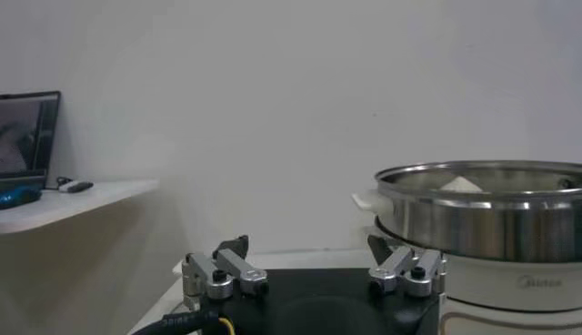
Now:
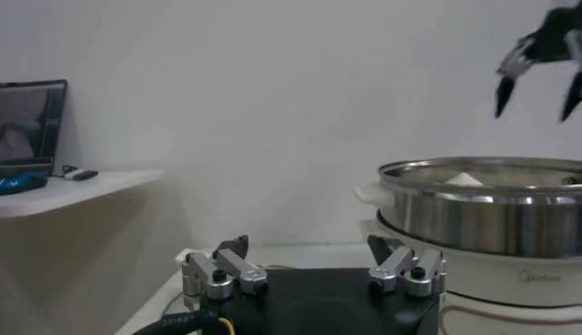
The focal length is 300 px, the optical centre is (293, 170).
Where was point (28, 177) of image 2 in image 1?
[22, 191]
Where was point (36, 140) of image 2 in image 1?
[29, 152]
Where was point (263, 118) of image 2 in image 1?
[259, 126]
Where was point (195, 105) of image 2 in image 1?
[191, 113]
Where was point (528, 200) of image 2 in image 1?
[526, 205]
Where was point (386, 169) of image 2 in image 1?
[382, 175]
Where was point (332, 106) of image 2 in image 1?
[327, 112]
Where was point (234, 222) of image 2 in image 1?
[231, 230]
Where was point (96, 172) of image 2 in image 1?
[91, 184]
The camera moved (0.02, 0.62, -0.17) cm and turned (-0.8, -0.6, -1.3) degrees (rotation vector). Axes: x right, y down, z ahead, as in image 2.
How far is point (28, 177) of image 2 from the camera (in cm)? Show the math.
Same point in image 1: (22, 191)
Lens distortion: small
Corrected for the turn = (22, 191) rotated by (0.8, 0.6, 1.3) degrees = (27, 181)
Shift in y = 181 − 177 = 4 px, too small to triangulate
Estimated depth ≈ 49.6 cm
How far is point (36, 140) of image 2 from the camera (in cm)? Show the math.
Same point in image 1: (29, 152)
Lens distortion: small
Corrected for the turn = (29, 152) rotated by (0.8, 0.6, 1.3) degrees = (35, 142)
Shift in y = 142 − 140 = 2 px, too small to triangulate
Estimated depth ≈ 71.1 cm
